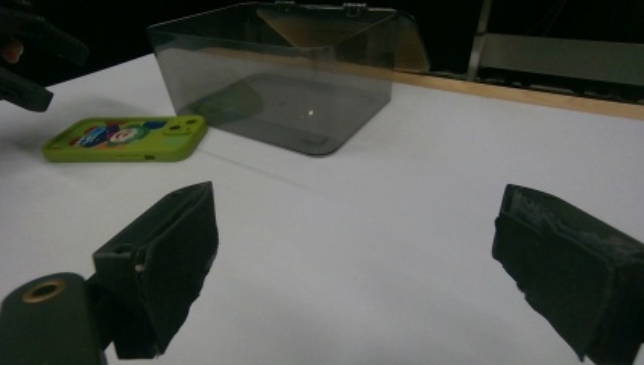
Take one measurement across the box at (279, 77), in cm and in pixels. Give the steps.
Physical size ≈ 25.3 cm
Edge pixels: (161, 72), (390, 82)
Apparent size = √((390 − 161)² + (82 − 72)²) = 229 px
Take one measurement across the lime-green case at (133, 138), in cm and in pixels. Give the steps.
Physical size ≈ 15.9 cm
Edge pixels: (50, 140), (202, 137)
Apparent size = √((202 − 50)² + (140 − 137)²) = 152 px
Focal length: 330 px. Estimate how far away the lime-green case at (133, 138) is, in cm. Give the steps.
Depth = focal length × physical size ÷ apparent size = 330 × 15.9 ÷ 152 = 34.5 cm
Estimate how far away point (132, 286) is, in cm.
6.1
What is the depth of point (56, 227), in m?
0.251
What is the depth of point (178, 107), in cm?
38.6
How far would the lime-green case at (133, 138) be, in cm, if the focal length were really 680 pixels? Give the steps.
Depth = focal length × physical size ÷ apparent size = 680 × 15.9 ÷ 152 = 71.1 cm
